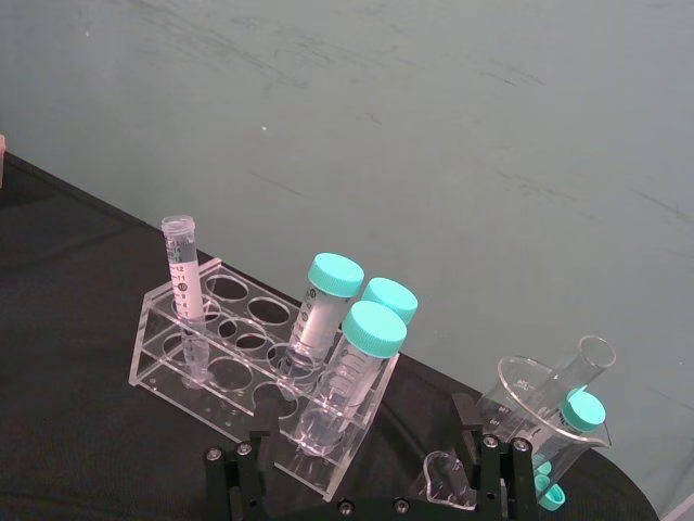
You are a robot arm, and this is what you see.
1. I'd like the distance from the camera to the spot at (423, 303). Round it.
Roughly 80 centimeters.
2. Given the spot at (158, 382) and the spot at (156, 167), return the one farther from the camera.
The spot at (156, 167).
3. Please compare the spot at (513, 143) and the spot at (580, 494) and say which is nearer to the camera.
The spot at (580, 494).
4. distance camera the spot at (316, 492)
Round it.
Roughly 27 centimeters.
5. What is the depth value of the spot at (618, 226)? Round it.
Roughly 65 centimeters.
